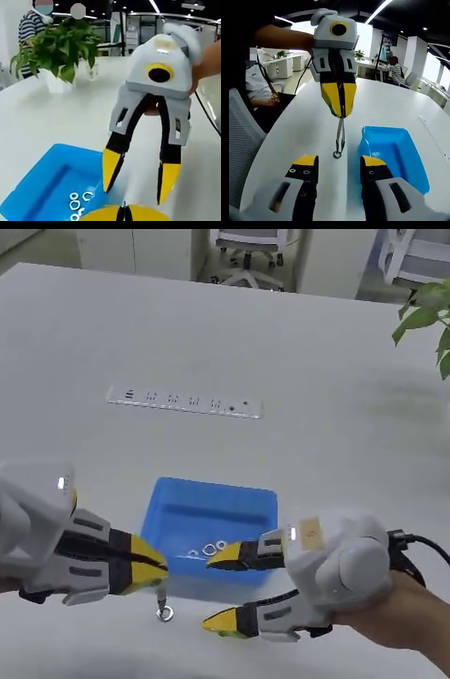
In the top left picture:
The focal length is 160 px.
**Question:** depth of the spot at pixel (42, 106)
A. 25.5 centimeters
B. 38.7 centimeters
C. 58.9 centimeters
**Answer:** C

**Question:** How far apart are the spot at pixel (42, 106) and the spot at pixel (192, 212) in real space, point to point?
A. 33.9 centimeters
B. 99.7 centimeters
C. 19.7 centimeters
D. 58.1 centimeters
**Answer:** D

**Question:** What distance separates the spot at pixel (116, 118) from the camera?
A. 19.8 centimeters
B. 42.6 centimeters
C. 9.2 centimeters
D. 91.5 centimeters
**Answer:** A

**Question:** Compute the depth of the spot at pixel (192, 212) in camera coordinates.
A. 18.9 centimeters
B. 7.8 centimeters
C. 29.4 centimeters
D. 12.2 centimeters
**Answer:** A

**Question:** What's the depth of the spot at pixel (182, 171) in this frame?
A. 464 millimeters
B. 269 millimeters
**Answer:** B

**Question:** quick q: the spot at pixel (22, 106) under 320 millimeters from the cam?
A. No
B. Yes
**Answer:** A

